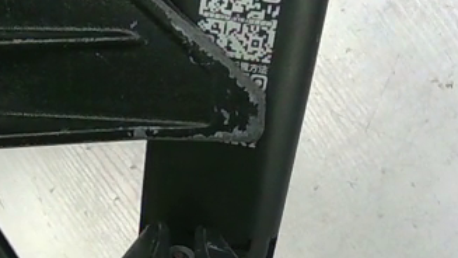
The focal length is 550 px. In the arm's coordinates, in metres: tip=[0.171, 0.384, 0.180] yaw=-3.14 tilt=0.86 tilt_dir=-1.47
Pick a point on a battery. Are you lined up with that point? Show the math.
Battery: pixel (182, 255)
Where the gripper would land if it went straight down: (181, 236)
Error right in the picture ≈ 0.000 m
Error up in the picture ≈ -0.006 m
Picture right, in the arm's axes = (cos(yaw), sin(yaw)) = (cos(-3.14), sin(-3.14)) = (-1.000, -0.002)
Picture up, in the arm's axes = (-sin(yaw), cos(yaw)) = (0.002, -1.000)
Move = error right × picture right + error up × picture up = 0.000 × (-1.000, -0.002) + (-0.006) × (0.002, -1.000) = (0.000, 0.006) m
Goal = tip + move = (0.171, 0.384) + (0.000, 0.006) = (0.171, 0.390) m
Length of the move = √(0.000² + 0.006²) = 0.006 m
Lined up (within 0.02 m)? 0.006 < 0.02, so yes
